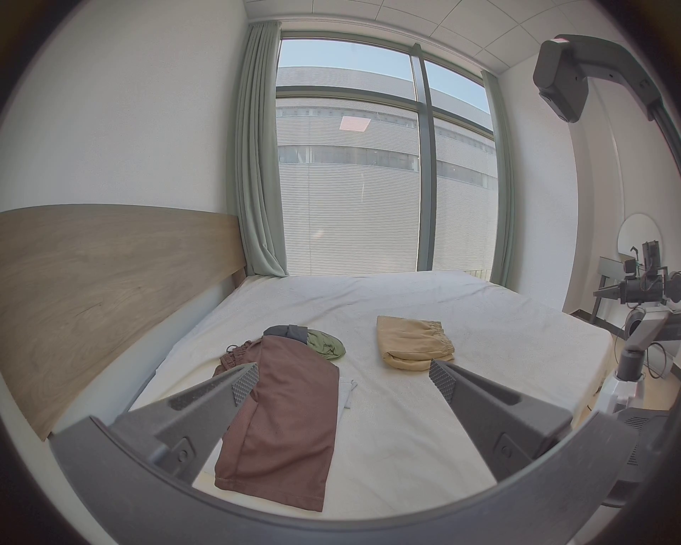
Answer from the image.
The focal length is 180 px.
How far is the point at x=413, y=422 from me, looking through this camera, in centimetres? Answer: 30.7 cm
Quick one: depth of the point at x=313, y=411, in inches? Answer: 12.5 in
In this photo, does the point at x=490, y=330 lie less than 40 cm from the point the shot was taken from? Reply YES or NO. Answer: NO
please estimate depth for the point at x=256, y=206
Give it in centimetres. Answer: 119.0 cm
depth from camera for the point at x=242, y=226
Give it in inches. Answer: 47.9 in
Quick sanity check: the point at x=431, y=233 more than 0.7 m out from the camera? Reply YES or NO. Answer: YES
